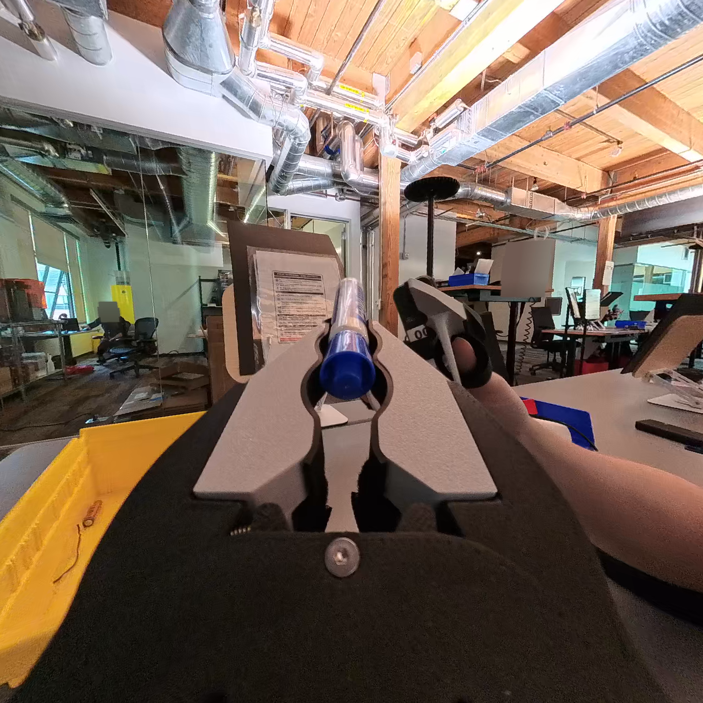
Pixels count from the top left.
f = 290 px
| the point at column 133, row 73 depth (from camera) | 2.23 meters |
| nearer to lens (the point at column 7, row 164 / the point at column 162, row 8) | The point at column 162, row 8 |
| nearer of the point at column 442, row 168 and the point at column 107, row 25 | The point at column 107, row 25 |
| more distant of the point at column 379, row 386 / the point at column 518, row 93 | The point at column 518, row 93 |
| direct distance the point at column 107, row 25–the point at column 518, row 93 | 3.12 meters |
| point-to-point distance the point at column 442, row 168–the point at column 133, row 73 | 3.96 meters |
